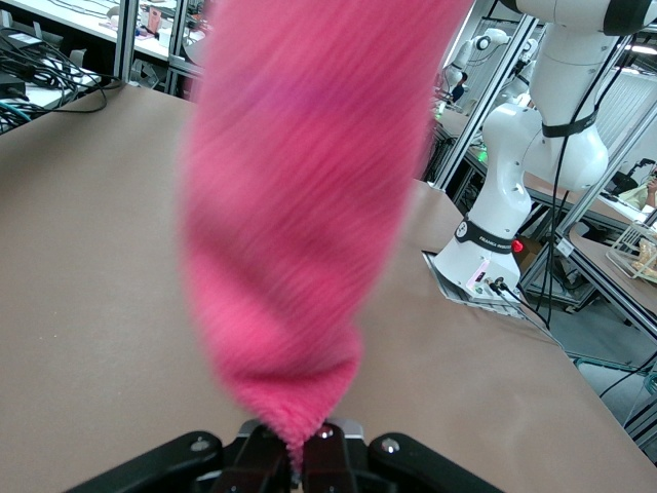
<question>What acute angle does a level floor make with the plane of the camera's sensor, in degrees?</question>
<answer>62°.</answer>
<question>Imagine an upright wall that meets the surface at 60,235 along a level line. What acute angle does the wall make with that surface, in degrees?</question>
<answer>90°.</answer>
